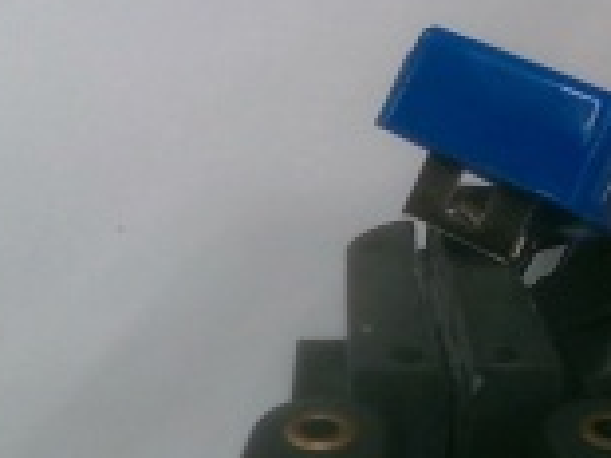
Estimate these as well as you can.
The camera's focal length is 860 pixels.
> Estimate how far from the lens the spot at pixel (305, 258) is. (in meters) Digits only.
0.21
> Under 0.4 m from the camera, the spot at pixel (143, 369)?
Yes
